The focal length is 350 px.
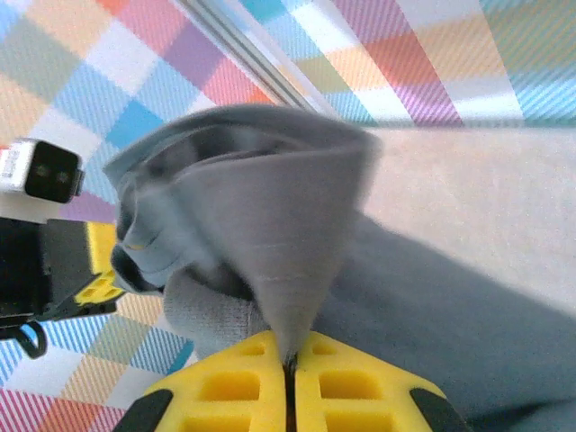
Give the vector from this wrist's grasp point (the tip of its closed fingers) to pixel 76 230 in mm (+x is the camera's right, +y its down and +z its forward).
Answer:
(-131, -27, 127)

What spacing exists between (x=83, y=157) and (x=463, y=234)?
0.57 metres

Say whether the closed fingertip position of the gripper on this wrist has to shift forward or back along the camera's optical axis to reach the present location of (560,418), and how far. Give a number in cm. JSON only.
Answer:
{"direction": "forward", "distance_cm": 5.6}

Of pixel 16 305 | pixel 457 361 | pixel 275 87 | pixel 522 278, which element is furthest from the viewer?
pixel 275 87

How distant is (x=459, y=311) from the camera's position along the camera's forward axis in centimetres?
17.7

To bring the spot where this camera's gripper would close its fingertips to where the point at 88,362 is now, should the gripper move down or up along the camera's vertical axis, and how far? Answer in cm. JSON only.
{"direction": "down", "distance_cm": 22.9}

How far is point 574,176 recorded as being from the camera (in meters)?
0.38

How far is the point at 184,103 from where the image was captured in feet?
2.10

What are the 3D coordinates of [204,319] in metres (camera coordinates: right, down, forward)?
(-0.027, 0.034, 0.118)

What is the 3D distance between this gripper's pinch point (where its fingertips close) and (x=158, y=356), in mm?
720

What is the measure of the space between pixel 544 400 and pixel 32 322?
0.29m

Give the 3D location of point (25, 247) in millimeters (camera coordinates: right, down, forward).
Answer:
(-166, 20, 225)

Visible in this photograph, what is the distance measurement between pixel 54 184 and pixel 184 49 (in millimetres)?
450

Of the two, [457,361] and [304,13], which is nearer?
[457,361]

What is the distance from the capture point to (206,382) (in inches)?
2.69

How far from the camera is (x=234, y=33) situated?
2.108ft

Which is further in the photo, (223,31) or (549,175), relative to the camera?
(223,31)

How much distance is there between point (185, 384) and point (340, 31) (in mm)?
544

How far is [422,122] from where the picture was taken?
1.948 feet

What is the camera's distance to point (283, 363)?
7.4 cm

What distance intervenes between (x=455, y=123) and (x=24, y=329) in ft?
1.88

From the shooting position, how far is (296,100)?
74.5cm

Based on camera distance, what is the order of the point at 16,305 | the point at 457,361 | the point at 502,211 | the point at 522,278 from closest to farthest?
the point at 457,361
the point at 16,305
the point at 522,278
the point at 502,211

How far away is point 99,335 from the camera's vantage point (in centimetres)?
64.0

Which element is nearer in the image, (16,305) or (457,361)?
(457,361)

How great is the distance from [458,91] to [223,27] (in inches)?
16.30

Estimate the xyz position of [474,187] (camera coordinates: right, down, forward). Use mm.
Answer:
(246, -38, 453)
